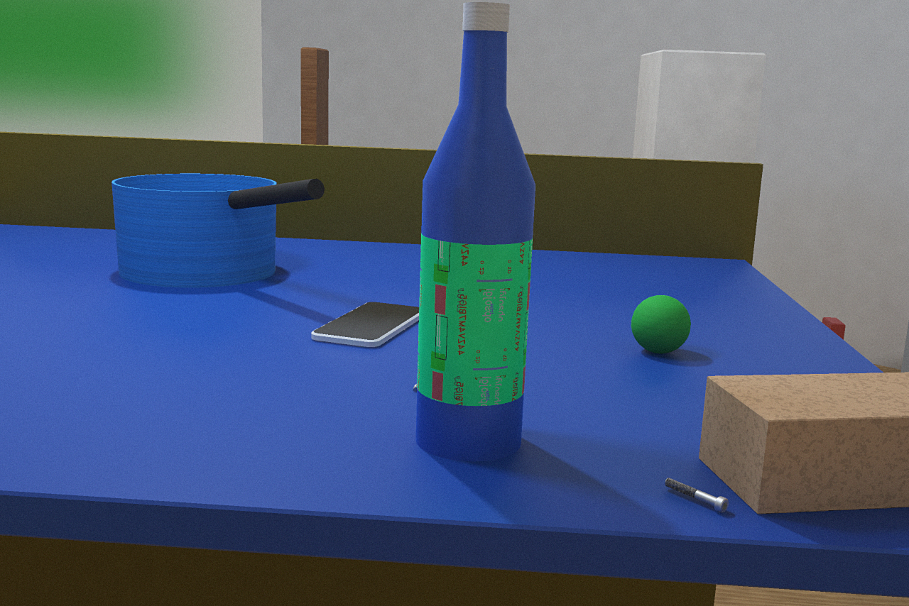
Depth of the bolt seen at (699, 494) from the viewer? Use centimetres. 58.5
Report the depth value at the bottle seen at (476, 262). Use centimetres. 60.7
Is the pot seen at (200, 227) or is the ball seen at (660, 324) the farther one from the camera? pot
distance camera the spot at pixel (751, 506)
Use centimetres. 58.1
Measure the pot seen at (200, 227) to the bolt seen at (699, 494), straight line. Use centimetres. 71.6
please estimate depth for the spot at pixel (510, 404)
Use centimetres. 64.2
